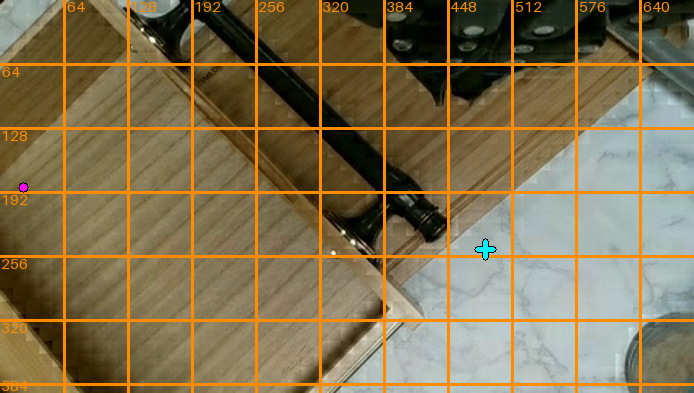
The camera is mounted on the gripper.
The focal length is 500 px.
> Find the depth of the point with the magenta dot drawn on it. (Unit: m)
0.462
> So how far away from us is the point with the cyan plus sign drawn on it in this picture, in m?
0.438
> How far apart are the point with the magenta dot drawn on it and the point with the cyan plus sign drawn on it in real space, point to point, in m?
0.420
